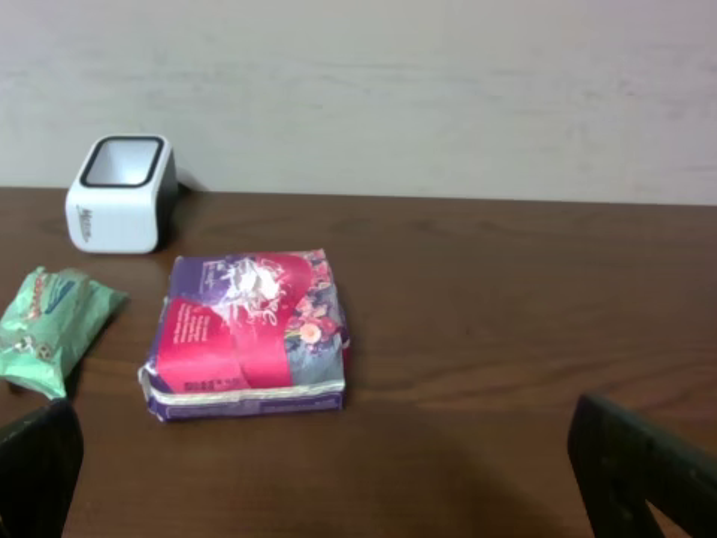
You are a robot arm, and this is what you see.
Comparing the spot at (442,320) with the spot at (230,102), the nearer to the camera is the spot at (442,320).
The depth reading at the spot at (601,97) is 567 mm.
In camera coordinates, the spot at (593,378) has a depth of 356 mm.
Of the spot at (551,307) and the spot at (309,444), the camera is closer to the spot at (309,444).
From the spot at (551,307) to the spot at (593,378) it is 85 mm.
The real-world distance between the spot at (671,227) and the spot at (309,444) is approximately 505 mm.
